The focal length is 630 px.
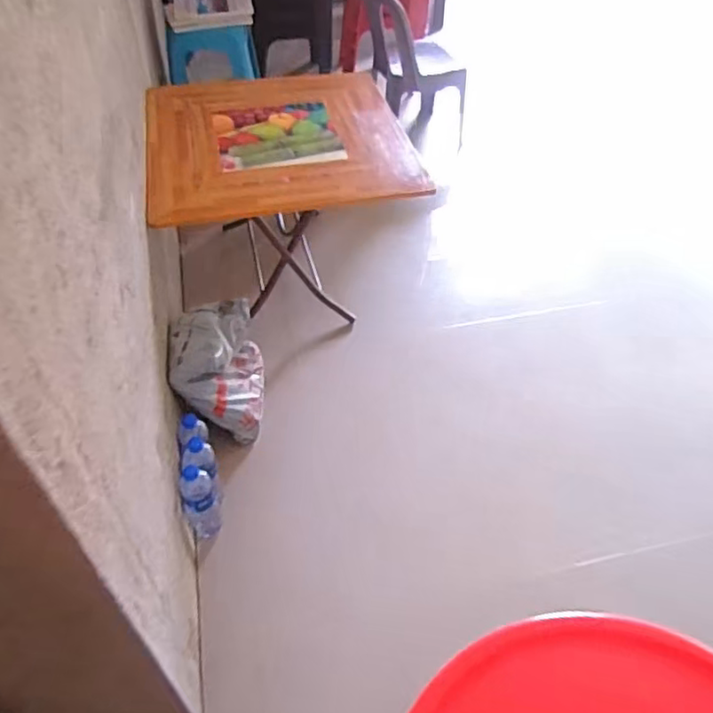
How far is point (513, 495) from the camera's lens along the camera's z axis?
1687mm

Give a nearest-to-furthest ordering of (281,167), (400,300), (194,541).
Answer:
(194,541) < (281,167) < (400,300)

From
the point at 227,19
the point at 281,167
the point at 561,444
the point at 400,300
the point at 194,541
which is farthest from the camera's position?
the point at 227,19

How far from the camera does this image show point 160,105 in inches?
69.28

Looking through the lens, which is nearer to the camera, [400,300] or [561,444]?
[561,444]

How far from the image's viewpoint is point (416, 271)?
2193 millimetres

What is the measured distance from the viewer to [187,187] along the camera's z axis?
4.890 ft

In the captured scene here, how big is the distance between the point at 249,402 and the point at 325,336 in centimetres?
36.2

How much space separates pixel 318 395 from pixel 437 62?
1384mm

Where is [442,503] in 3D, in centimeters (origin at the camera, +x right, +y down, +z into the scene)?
(22.4, 38.1, 167.4)

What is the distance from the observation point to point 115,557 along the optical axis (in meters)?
0.749

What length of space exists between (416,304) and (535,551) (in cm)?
78.3

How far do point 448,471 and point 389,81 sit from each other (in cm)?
147.8

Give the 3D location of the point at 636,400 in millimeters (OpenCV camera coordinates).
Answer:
(761, 114, 1736)

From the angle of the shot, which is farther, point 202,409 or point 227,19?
point 227,19

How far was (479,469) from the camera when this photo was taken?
1.701 metres

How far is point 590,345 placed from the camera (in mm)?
1817

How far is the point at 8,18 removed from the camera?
0.623 m

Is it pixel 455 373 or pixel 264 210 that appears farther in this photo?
pixel 455 373

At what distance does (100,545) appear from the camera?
0.687 m

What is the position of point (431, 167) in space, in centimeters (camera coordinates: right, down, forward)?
(32.3, -81.9, 267.5)

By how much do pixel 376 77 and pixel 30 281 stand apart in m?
2.156

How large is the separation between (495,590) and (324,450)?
0.552m
